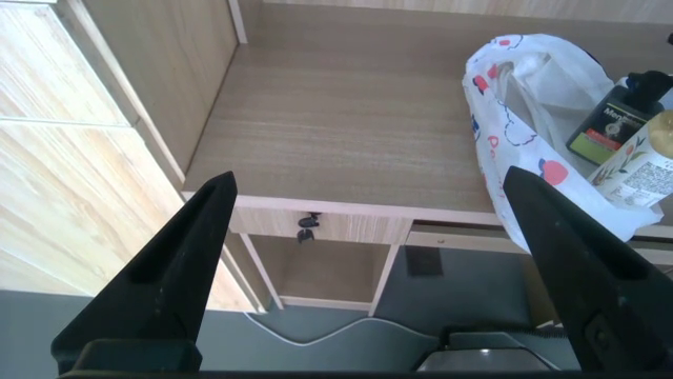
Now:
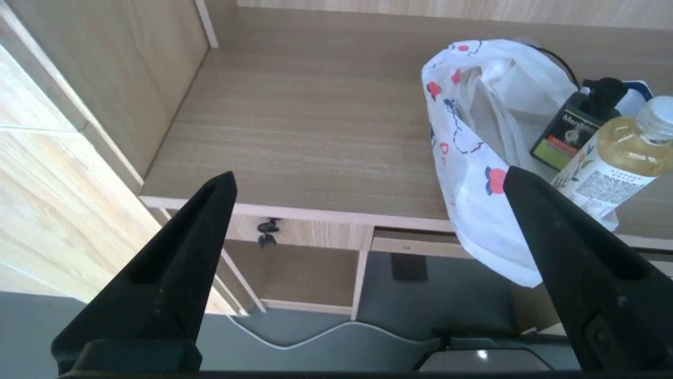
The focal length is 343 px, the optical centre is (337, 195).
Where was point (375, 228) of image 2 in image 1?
[414, 222]
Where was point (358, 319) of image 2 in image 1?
[375, 315]
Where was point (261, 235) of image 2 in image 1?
[301, 230]
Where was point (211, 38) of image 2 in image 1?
[241, 34]
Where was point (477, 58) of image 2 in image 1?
[516, 53]
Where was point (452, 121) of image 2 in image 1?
[504, 114]
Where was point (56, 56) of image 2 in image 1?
[117, 50]
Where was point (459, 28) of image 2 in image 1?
[487, 24]
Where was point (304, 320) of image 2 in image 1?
[322, 317]
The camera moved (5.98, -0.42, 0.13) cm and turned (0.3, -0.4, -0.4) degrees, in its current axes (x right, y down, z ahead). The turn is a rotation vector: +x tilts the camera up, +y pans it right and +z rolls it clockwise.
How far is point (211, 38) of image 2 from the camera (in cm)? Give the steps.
Same point in image 1: (241, 34)
Lens distortion: small
Without the rotation = (241, 34) rotated by (-0.3, 0.4, 0.4) degrees = (245, 36)
Disparity in x = 245 - 211 = 34 px
Pixels from centre = 245 - 337 = -92 px
Depth = (focal length · move right - pixels from centre · move ahead) / disparity = (343 · 5.98 - (-92) · 0.13) / 34 = (2051.14 - (-11.96)) / 34 = 2063.1 / 34 = 60.7 cm
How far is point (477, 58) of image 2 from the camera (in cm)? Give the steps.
Same point in image 1: (516, 53)
Lens distortion: small
Without the rotation = (516, 53) rotated by (-0.3, 0.4, 0.4) degrees = (520, 56)
Disparity in x = 520 - 477 = 43 px
Pixels from centre = 520 - 337 = 183 px
Depth = (focal length · move right - pixels from centre · move ahead) / disparity = (343 · 5.98 - 183 · 0.13) / 43 = (2051.14 - 23.79) / 43 = 2027.35 / 43 = 47.1 cm
